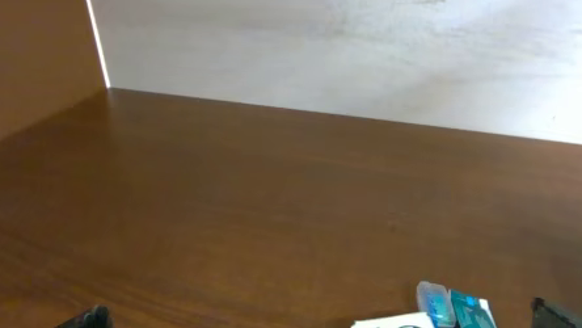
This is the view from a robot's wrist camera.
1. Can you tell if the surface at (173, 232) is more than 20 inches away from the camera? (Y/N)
N.
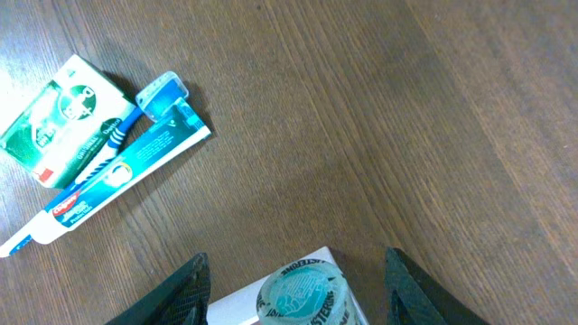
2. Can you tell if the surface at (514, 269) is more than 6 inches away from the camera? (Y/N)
Y.
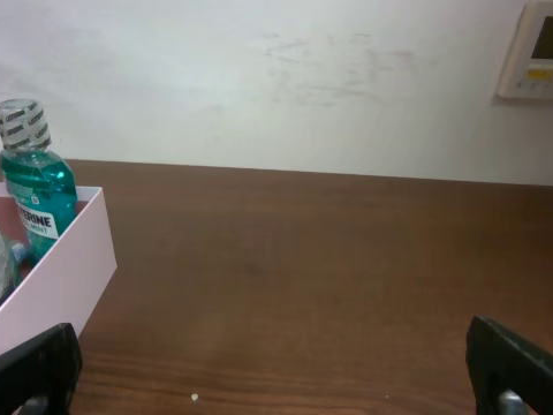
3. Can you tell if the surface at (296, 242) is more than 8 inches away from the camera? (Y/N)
Y.
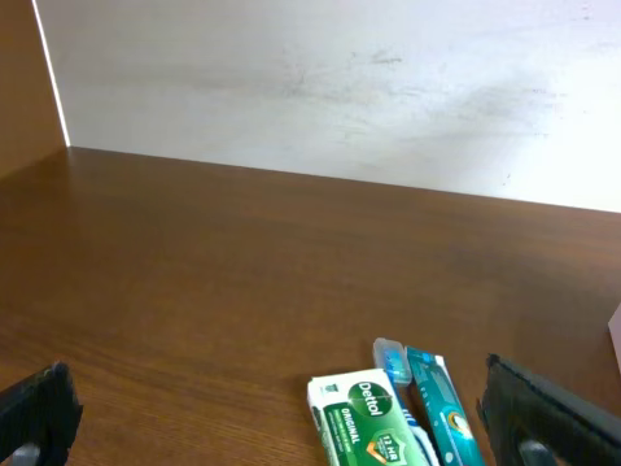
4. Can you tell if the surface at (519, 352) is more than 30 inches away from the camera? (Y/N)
N.
